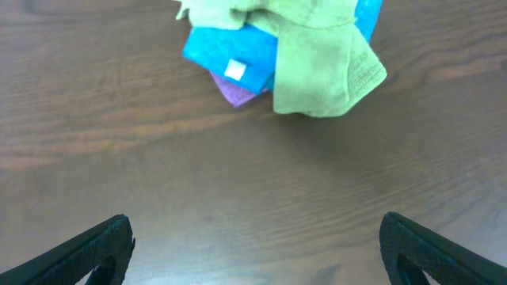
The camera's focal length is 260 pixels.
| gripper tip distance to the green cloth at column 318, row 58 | 9 in |
